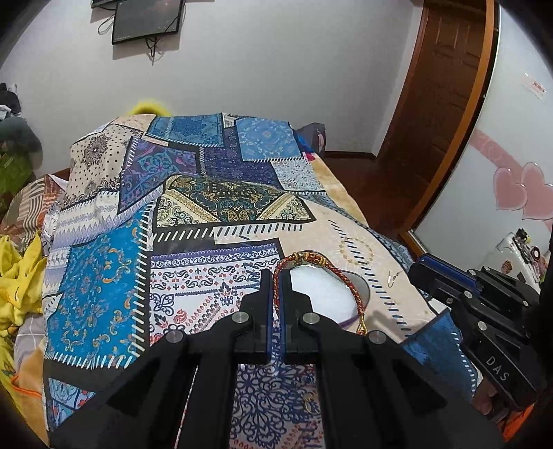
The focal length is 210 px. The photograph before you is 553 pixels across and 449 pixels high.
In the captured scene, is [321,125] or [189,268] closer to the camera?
[189,268]

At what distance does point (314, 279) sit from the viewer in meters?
0.232

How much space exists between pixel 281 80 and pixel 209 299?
1444mm

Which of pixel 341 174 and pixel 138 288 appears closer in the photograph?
pixel 138 288

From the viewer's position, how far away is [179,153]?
526mm

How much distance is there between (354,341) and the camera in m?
0.065

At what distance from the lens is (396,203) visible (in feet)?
5.201

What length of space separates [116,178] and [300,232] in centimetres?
41.4

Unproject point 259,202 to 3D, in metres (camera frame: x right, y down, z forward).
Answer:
(-0.027, -0.031, 0.327)

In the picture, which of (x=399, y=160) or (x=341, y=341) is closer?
(x=341, y=341)

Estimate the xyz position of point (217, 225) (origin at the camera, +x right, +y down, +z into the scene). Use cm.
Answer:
(-7.9, 0.4, 27.7)

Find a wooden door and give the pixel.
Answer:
(442, 86)

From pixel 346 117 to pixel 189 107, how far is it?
127.3 cm

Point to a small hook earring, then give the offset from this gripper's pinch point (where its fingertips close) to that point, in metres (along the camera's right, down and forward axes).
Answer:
(392, 278), offset (0.159, 0.042, 0.124)

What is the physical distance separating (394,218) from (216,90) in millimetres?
1534

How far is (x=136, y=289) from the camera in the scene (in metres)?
0.191

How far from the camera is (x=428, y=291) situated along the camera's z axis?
0.360 feet

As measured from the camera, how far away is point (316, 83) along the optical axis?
1.293 metres

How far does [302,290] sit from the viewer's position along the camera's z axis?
22.1 cm
